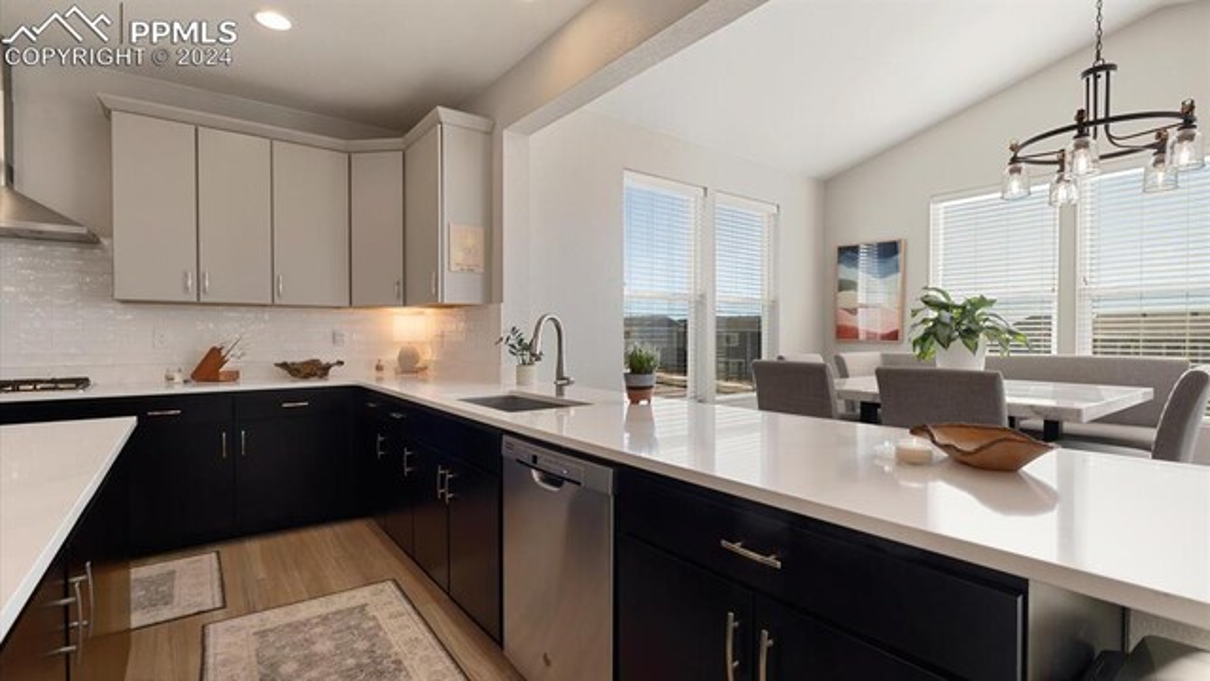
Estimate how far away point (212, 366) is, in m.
3.305
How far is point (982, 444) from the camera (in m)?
1.171
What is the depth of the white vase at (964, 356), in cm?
305.3
